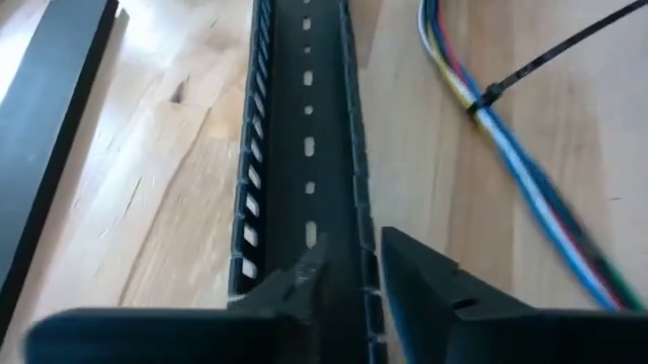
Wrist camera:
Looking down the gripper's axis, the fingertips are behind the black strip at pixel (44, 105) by 0.111 meters.
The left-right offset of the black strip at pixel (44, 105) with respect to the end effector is 0.188 meters left.
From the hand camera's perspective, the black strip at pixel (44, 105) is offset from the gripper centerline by 0.033 meters up.
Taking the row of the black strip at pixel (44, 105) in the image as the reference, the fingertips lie below it.
